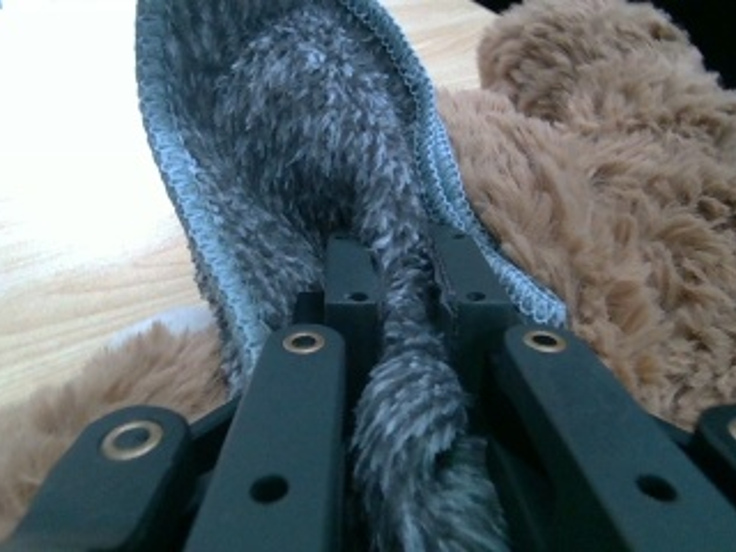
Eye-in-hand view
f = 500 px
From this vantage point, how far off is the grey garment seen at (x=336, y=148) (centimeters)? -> 12.4
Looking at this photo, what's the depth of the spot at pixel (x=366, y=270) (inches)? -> 3.7
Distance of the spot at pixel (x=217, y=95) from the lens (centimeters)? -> 12.7
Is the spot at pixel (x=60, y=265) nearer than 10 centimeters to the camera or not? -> No
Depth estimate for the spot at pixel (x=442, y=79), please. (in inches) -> 16.2
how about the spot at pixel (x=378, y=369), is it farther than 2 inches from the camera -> Yes
